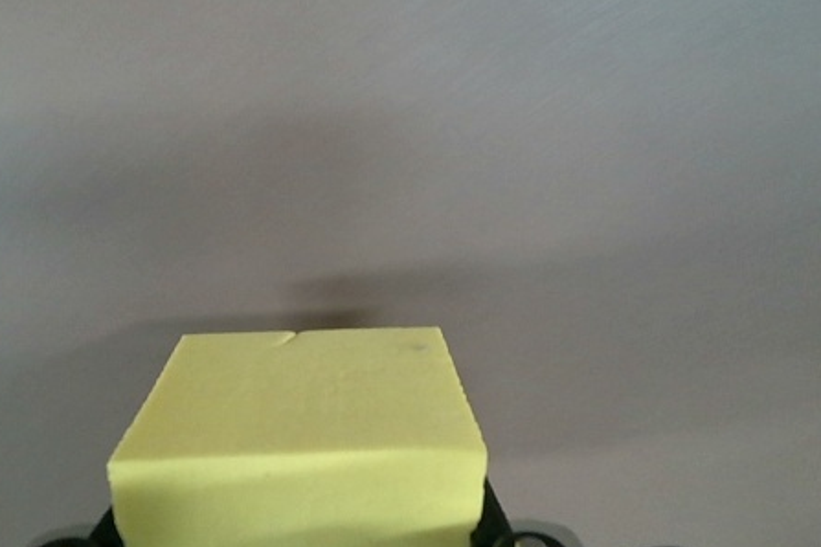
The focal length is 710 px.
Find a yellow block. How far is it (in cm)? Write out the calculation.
Location: (300, 472)
Edge pixels: (112, 492), (482, 492)
Span in the image = 482 − 112 = 370 px
True span ≈ 6.0 cm
Depth = focal length × true span ÷ span in the image = 710 × 6.0 ÷ 370 = 11.5 cm
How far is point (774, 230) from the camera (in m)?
0.21
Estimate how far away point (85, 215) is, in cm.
20.3
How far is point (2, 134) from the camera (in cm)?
19.8
